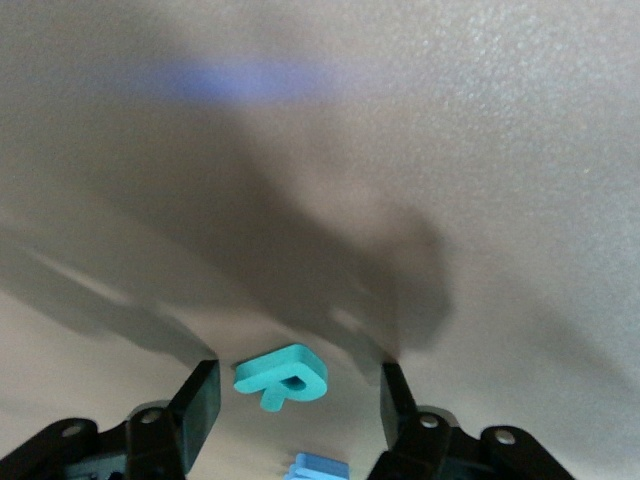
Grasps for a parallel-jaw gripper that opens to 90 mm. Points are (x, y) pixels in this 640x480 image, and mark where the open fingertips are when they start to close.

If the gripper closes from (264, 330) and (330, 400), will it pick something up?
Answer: Yes

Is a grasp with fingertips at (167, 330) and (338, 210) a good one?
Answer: No

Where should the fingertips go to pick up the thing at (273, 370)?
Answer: [[244, 342], [319, 401]]

